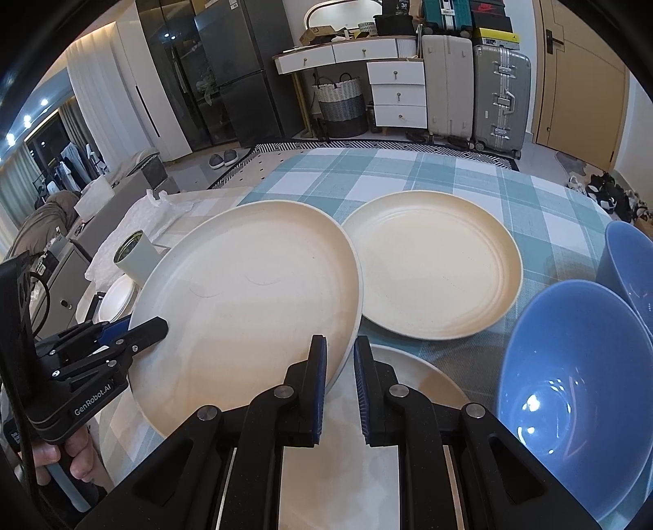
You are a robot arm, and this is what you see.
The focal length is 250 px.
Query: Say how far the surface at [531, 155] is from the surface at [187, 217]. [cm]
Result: About 222.3 cm
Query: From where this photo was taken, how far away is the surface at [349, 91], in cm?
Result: About 145.2 cm
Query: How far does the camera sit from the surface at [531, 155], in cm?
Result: About 130.4 cm
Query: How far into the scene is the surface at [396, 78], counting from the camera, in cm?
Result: About 121.8 cm
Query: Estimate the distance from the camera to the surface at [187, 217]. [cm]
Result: About 72.1 cm
